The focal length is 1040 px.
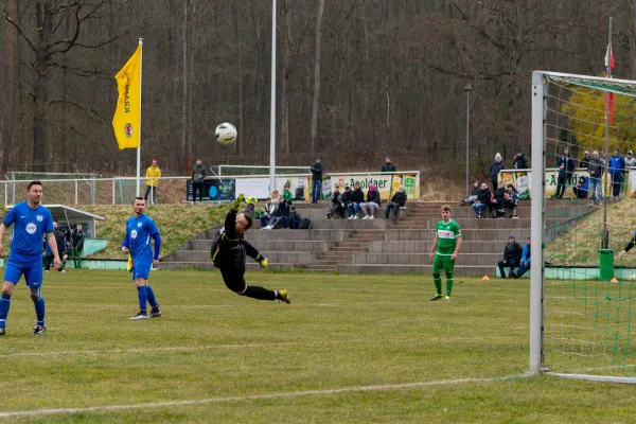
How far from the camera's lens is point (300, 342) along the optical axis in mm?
12680

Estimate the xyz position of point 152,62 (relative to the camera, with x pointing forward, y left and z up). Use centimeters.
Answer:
(6981, 1115, 1008)

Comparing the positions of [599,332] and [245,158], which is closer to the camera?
[599,332]

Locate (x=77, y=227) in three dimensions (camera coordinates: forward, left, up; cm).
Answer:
(4138, 956, -61)

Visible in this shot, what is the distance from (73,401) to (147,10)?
5696cm

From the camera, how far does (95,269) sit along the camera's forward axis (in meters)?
40.5

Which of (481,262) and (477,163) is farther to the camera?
(477,163)

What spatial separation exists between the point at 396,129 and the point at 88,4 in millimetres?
22515

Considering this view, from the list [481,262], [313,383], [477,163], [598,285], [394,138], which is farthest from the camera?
[394,138]

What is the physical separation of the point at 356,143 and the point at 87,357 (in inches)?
2218

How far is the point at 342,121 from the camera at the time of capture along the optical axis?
6856cm

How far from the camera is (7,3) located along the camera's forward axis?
194 ft

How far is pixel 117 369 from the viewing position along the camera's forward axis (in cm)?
1005

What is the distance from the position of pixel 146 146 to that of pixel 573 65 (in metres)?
27.4

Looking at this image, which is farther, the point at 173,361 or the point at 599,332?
the point at 599,332

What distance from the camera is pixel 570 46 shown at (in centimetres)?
5991

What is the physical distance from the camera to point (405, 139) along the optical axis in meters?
68.2

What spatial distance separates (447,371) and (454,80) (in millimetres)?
52814

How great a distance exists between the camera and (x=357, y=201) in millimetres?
40844

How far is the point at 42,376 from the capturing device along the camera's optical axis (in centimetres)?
952

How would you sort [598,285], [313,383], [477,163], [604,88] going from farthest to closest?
[477,163], [598,285], [604,88], [313,383]

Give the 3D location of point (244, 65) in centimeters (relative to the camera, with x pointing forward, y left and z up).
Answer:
(7194, 510, 1016)

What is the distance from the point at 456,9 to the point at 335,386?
53.2m
